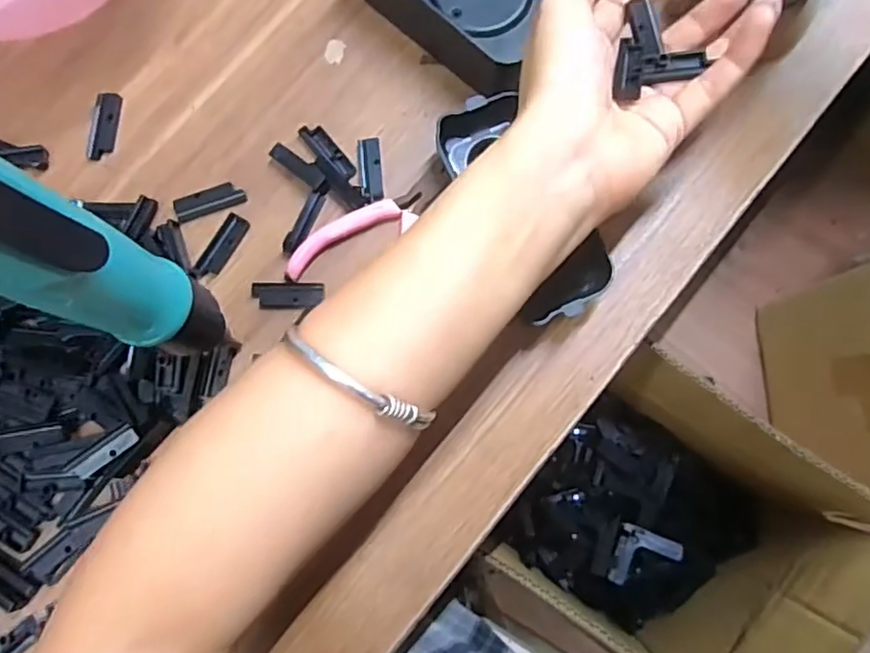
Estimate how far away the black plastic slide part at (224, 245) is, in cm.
31.2
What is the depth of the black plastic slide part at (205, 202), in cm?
31.8
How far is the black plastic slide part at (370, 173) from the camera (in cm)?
31.9
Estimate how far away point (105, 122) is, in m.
0.322
